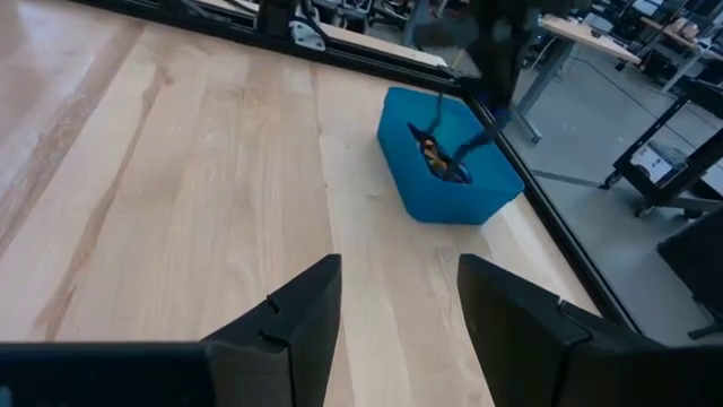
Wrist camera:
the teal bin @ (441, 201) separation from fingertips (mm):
285
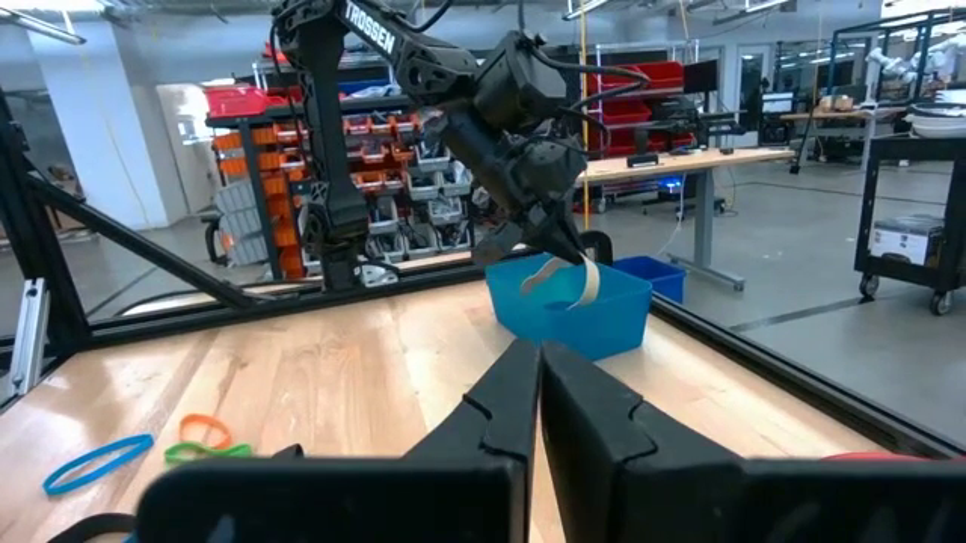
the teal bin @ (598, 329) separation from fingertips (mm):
392
